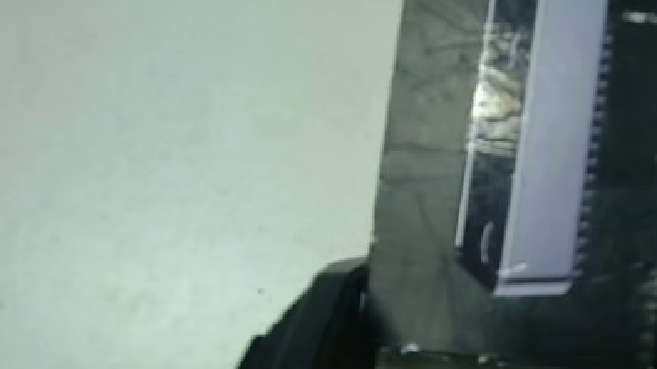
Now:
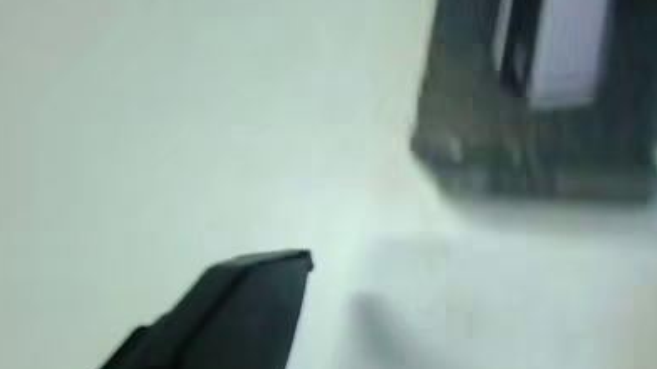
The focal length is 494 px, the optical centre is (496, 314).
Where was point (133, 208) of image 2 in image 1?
out of view
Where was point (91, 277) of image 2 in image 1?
out of view
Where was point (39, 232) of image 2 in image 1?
out of view
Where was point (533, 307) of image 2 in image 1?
out of view
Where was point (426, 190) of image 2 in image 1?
out of view
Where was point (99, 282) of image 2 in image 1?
out of view
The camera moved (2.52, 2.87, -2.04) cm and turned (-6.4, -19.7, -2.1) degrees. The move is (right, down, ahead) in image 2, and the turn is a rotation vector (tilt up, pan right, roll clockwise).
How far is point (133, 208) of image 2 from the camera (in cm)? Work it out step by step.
Same point in image 1: out of view, so can't triangulate
Depth by eye ≈ 14.3 cm
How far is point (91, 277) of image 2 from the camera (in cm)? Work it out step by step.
Same point in image 1: out of view, so can't triangulate
Depth by eye ≈ 14.1 cm
